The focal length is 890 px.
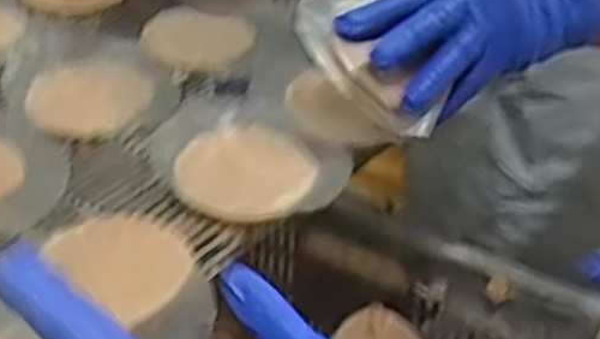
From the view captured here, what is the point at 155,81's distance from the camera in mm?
613

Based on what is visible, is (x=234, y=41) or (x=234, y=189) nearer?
(x=234, y=189)

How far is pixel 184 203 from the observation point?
0.512 meters

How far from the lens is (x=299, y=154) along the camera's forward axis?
56.0 centimetres

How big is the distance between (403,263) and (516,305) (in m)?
0.099

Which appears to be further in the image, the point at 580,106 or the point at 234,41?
the point at 580,106

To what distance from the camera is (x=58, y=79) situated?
23.68 inches

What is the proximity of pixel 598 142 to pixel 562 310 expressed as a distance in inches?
10.02

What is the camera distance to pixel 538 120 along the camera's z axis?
912 mm

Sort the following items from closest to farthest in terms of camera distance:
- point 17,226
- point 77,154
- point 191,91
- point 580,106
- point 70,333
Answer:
1. point 70,333
2. point 17,226
3. point 77,154
4. point 191,91
5. point 580,106

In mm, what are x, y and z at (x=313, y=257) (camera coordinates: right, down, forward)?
(12, 82, 835)

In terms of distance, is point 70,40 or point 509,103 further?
point 509,103

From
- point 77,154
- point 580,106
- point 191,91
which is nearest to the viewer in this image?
point 77,154

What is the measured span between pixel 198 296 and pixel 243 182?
99mm

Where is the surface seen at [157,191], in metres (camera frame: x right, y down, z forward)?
(-0.083, 0.013, 0.516)

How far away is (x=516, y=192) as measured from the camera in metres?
0.945

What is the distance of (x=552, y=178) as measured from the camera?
0.943m

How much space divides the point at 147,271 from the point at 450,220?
60.1 centimetres

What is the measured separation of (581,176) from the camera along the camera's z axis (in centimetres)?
93.1

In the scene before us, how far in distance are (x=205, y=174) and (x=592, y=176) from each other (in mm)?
525

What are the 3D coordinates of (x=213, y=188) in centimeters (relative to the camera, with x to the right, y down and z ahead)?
(-5.1, 1.1, 52.1)

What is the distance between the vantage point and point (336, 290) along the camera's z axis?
837 mm

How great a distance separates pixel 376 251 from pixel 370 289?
0.136 ft
